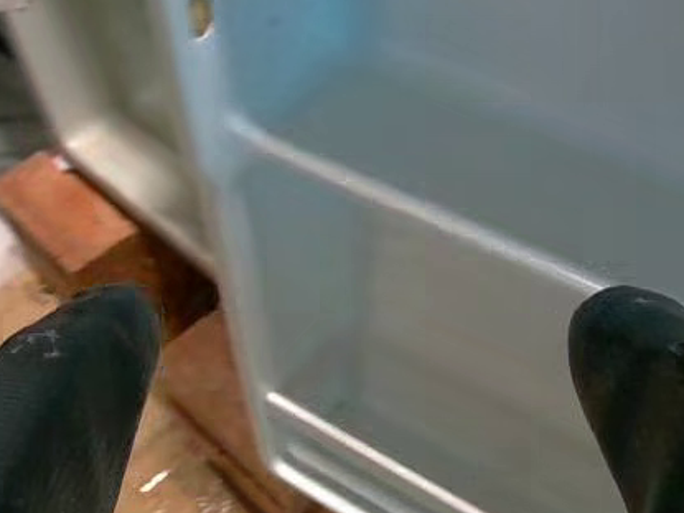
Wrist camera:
Okay, the point at (98, 292) versus the point at (251, 396): which one's closer to the camera?
the point at (98, 292)
Where along the depth axis is the point at (640, 395), counting from the camera in centimeters? Write numbers in words.
eight centimetres
Range to the point at (580, 381) in centimeters? Write numbers in words.
ten centimetres
which one closer to camera, the point at (101, 144) or the point at (229, 53)?
the point at (229, 53)
The point at (229, 53) is how far from the point at (101, 144) in centimeters? Write numbers in words.
fifty-nine centimetres
need distance the point at (98, 292) to the point at (580, 381)
Give it in centimeters. Write numbers in words.
seven centimetres
Camera-to-point at (223, 289) range in centimeters? Write numbers in words.
thirty-eight centimetres
How far is the point at (640, 395) to the point at (251, 396) in centimeters? Write numbers in words.
forty centimetres
